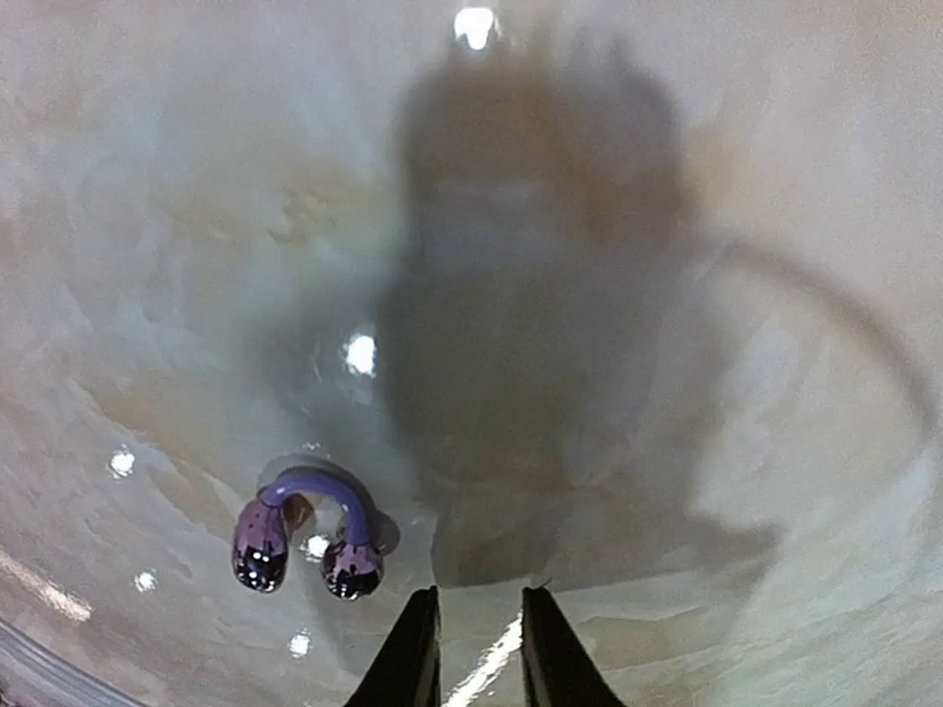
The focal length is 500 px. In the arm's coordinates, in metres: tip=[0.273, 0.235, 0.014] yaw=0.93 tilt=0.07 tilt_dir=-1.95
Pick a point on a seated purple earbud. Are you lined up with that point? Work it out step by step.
Seated purple earbud: at (351, 563)
Where the gripper would land: (481, 585)
Gap right in the image ≈ -0.024 m
Gap up in the image ≈ 0.014 m
Image right, in the arm's axes = (cos(yaw), sin(yaw)) = (cos(0.93), sin(0.93)) = (0.598, 0.802)
Image up, in the arm's axes = (-sin(yaw), cos(yaw)) = (-0.802, 0.598)
Move = gap right × image right + gap up × image up = -0.024 × (0.598, 0.802) + 0.014 × (-0.802, 0.598) = (-0.026, -0.011) m
Target = tip + move = (0.273, 0.235) + (-0.026, -0.011) = (0.247, 0.224) m
Length of the move = √((-0.026)² + (-0.011)²) = 0.028 m
Lined up (within 0.02 m)? 0.028 ≥ 0.02, so no
